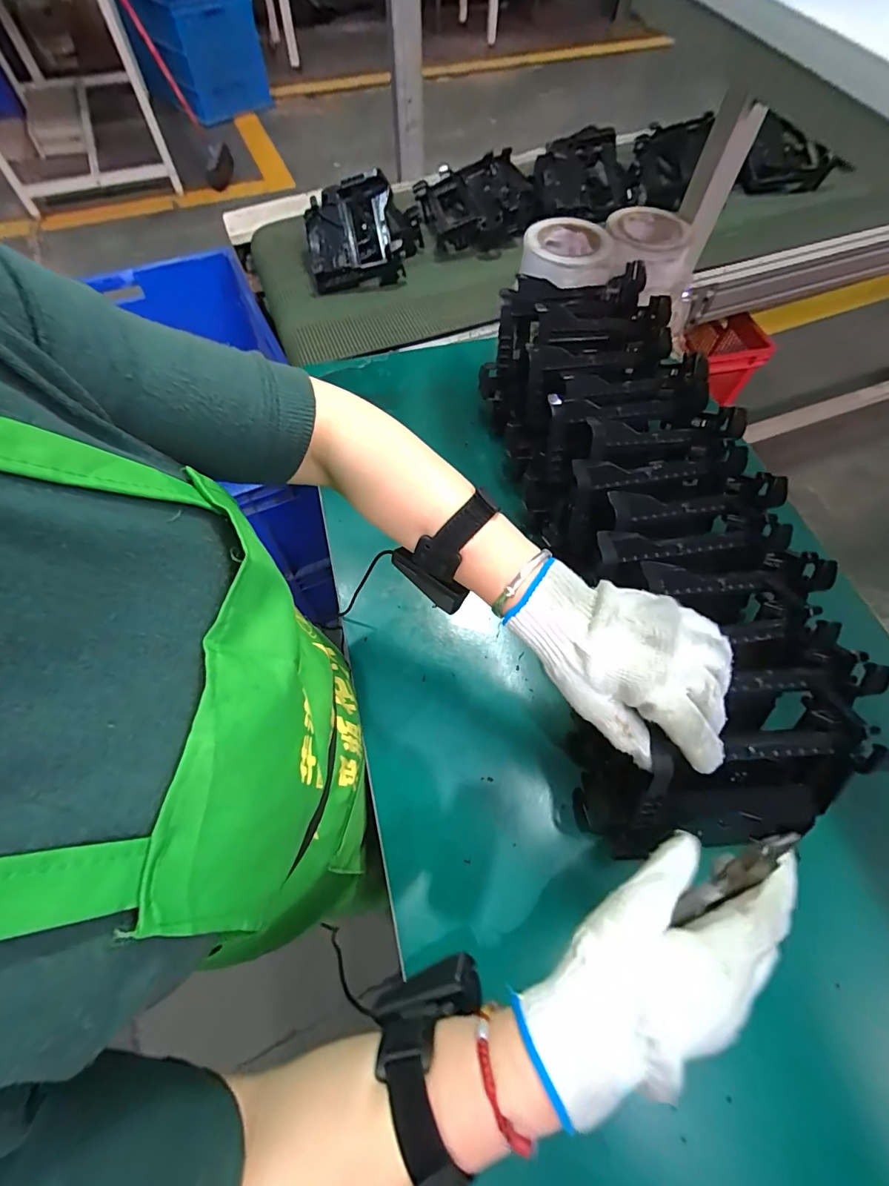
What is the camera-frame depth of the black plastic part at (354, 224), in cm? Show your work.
Edges: (362, 173), (381, 285)
Physical size parallel to the image plane ≈ 20.5 cm
Size in the image = √((381 − 362)² + (285 − 173)²) = 114 px
Focal length ≈ 450 px
Distance = focal length × physical size / size in the image = 450 × 20.5 / 114 = 80.9 cm
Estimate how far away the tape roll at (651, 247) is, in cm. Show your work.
Edges: (646, 206), (646, 299)
Physical size parallel to the image plane ≈ 12.9 cm
Size in the image = 299 − 206 = 93 px
Distance = focal length × physical size / size in the image = 450 × 12.9 / 93 = 62.4 cm
